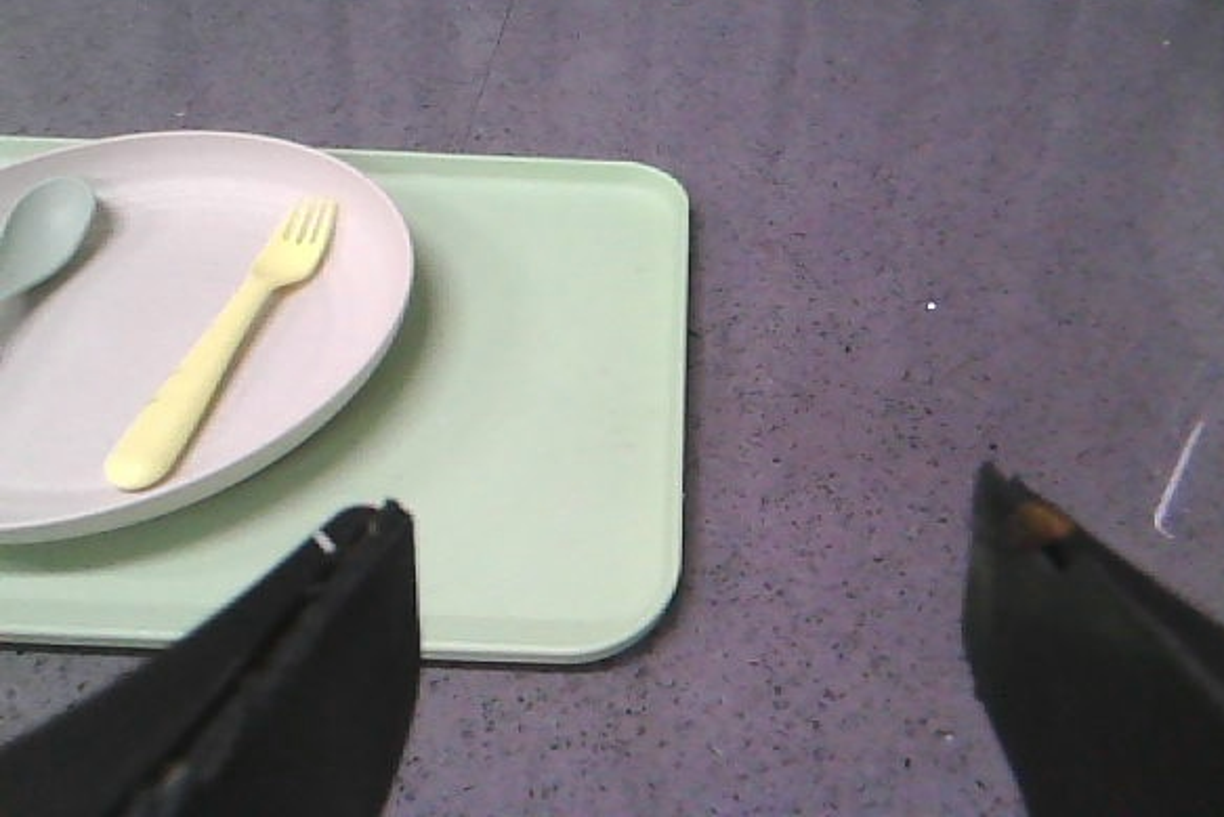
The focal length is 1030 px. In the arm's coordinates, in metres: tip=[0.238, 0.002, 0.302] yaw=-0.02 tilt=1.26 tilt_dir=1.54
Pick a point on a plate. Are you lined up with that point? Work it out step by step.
Plate: at (148, 282)
Where the gripper would land if lowered vertically: below the picture
Error right in the picture: about -0.227 m
Error up in the picture: about 0.282 m
Picture right, in the arm's axes = (cos(yaw), sin(yaw)) = (cos(-0.02), sin(-0.02)) = (1.000, -0.020)
Picture up, in the arm's axes = (-sin(yaw), cos(yaw)) = (0.020, 1.000)
Move = error right * picture right + error up * picture up = -0.227 * (1.000, -0.020) + 0.282 * (0.020, 1.000) = (-0.221, 0.287) m
New position = tip + move = (0.238, 0.002) + (-0.221, 0.287) = (0.017, 0.289) m
Length of the move = sqrt((-0.221)^2 + 0.287^2) = 0.362 m
Lined up (within 0.02 m)? 0.362 >= 0.02, so no
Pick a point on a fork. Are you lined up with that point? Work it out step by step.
Fork: at (221, 343)
Where the gripper would land if lowered vertically: below the picture
Error right in the picture: about -0.183 m
Error up in the picture: about 0.243 m
Picture right, in the arm's axes = (cos(yaw), sin(yaw)) = (cos(-0.02), sin(-0.02)) = (1.000, -0.020)
Picture up, in the arm's axes = (-sin(yaw), cos(yaw)) = (0.020, 1.000)
Move = error right * picture right + error up * picture up = -0.183 * (1.000, -0.020) + 0.243 * (0.020, 1.000) = (-0.178, 0.247) m
New position = tip + move = (0.238, 0.002) + (-0.178, 0.247) = (0.060, 0.249) m
Length of the move = sqrt((-0.178)^2 + 0.247^2) = 0.304 m
Lined up (within 0.02 m)? 0.304 >= 0.02, so no
